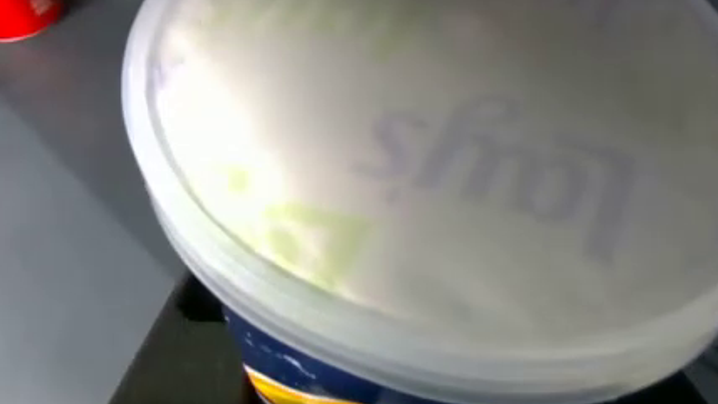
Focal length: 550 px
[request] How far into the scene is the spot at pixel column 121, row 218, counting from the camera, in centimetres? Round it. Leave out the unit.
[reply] 31
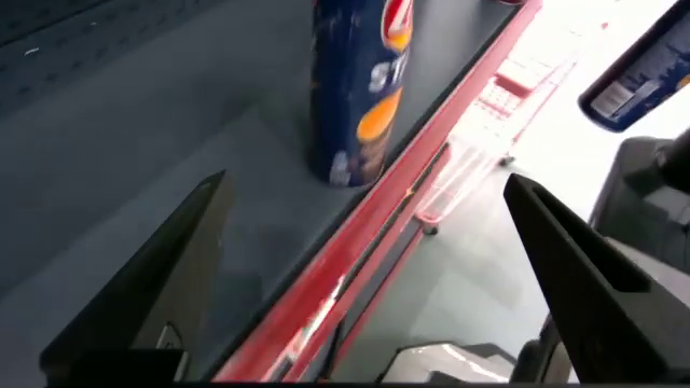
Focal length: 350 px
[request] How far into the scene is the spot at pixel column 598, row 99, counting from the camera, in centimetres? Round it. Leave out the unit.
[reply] 41
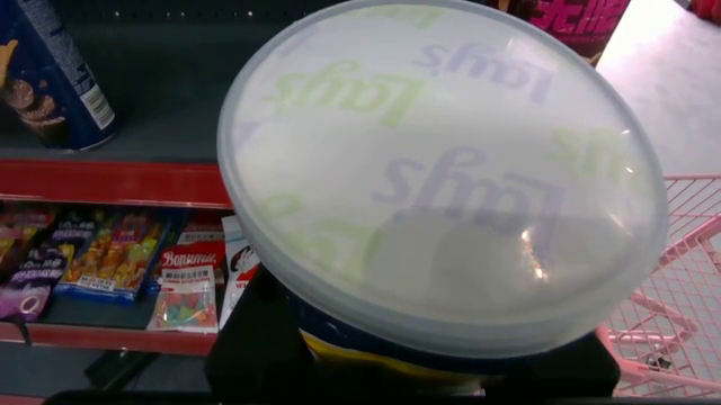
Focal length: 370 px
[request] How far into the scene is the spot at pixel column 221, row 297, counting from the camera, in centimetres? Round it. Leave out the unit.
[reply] 67
